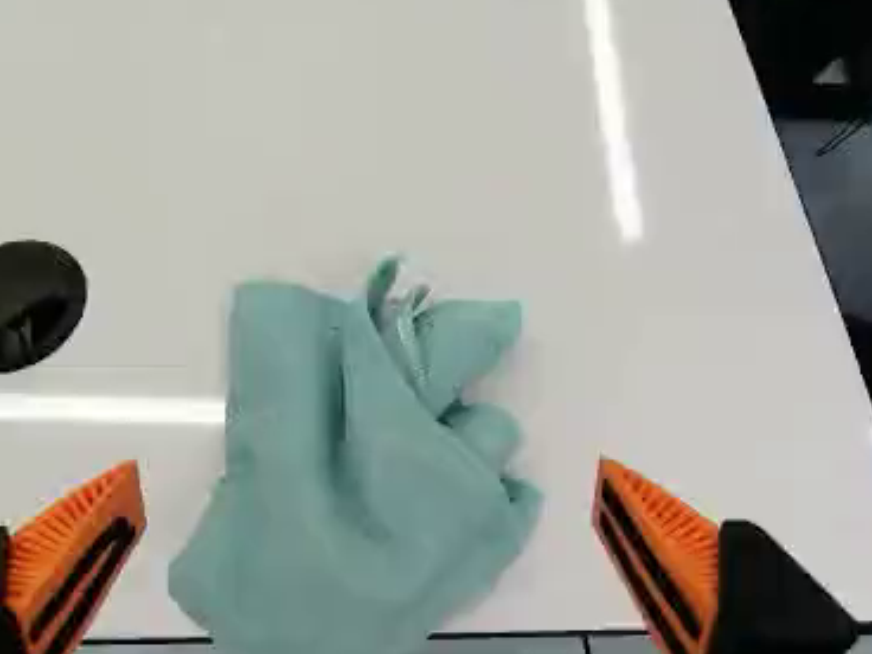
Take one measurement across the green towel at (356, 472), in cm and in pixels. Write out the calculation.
Physical span: about 15.4 cm
Edges: (225, 442), (536, 515)
Span in pixels = sqrt((536 - 225)^2 + (515 - 442)^2) = 319 px
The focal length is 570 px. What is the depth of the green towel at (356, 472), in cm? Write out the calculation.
Distance = focal length * physical span / span in pixels = 570 * 15.4 / 319 = 27.5 cm
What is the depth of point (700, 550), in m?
0.131
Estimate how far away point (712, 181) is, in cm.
37.1
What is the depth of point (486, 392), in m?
0.316
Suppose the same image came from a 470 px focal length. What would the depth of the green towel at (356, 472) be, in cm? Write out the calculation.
Distance = focal length * physical span / span in pixels = 470 * 15.4 / 319 = 22.7 cm
